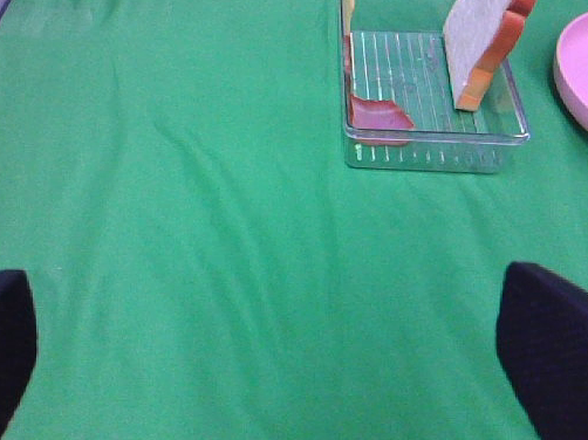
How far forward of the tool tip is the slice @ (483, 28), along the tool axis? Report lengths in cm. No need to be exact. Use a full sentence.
The fingertips would draw level with the slice @ (483, 28) after a forward move of 36 cm.

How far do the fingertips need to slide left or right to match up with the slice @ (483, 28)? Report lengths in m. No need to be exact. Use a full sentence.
The left/right gap between the gripper fingers and the slice @ (483, 28) measures 0.18 m right.

